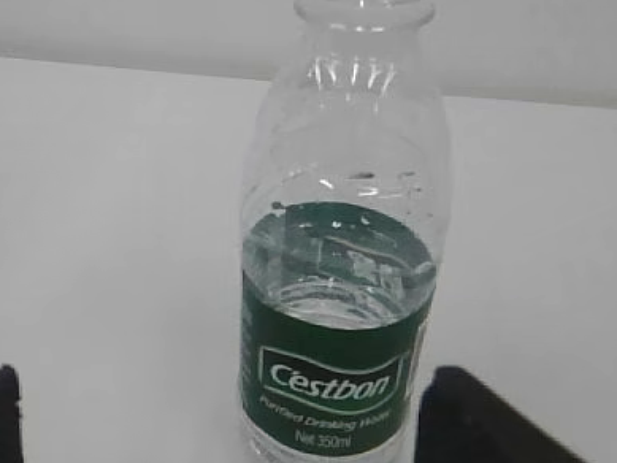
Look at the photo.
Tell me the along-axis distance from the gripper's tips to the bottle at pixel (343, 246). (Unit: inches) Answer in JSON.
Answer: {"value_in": 3.2}
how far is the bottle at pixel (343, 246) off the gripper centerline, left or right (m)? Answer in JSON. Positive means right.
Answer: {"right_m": 0.035}
